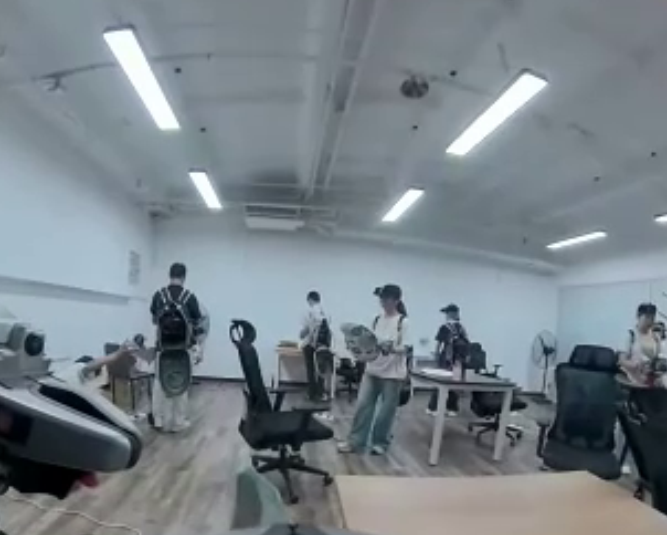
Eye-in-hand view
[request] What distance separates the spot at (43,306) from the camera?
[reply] approx. 270 centimeters
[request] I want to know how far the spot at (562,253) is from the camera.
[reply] approx. 642 centimeters
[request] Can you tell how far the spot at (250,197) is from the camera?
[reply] approx. 528 centimeters
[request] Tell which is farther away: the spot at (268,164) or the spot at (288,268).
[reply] the spot at (288,268)
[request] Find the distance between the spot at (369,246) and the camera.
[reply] approx. 600 centimeters
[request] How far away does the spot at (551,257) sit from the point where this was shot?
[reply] approx. 635 centimeters
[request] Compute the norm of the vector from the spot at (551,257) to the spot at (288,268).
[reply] approx. 514 centimeters
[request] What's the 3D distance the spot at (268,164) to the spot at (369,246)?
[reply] approx. 225 centimeters
